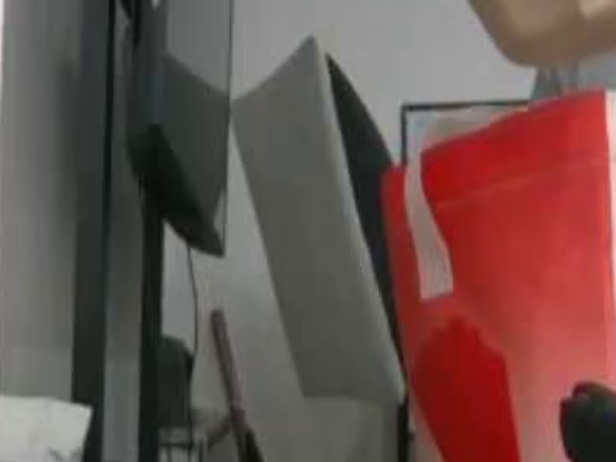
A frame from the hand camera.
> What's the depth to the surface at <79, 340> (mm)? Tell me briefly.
The estimated depth of the surface at <79, 340> from the camera is 1064mm.
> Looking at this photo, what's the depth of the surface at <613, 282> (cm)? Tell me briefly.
Relative to the camera, the surface at <613, 282> sits at a depth of 37.8cm.
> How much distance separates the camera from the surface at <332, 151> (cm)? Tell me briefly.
The surface at <332, 151> is at a depth of 184.2cm.
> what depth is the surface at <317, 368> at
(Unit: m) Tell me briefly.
From the lens, the surface at <317, 368> is about 2.254m away.
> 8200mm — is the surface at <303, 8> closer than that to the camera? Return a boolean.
True
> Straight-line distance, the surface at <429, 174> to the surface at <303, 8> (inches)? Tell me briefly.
The real-world distance between the surface at <429, 174> and the surface at <303, 8> is approximately 129.2in.
